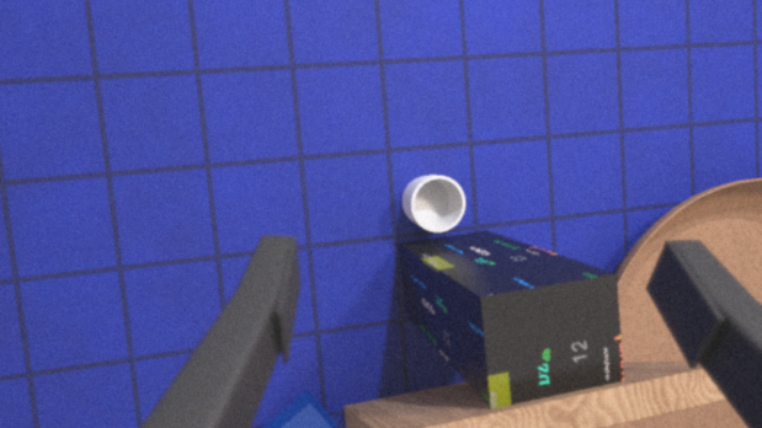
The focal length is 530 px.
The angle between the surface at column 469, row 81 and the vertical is 90 degrees.
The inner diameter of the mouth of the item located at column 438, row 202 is 3cm.
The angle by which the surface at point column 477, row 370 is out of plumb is 0 degrees.
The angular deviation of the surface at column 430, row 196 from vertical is 90 degrees.
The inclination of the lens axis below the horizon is 76 degrees.
